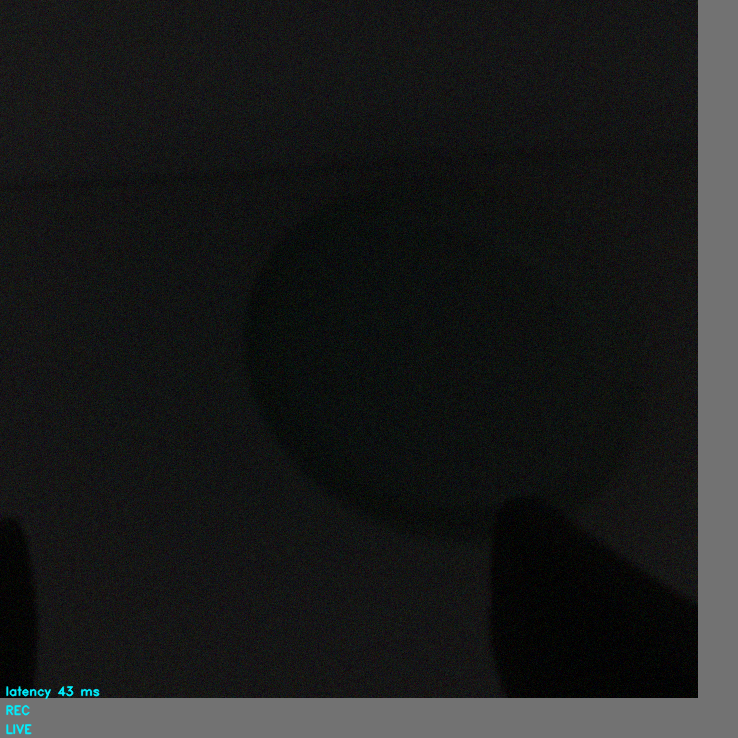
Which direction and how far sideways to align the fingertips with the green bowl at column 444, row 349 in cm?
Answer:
9.9 centimeters to the right
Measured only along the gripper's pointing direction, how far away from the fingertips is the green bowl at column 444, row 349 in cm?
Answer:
30.8 centimeters
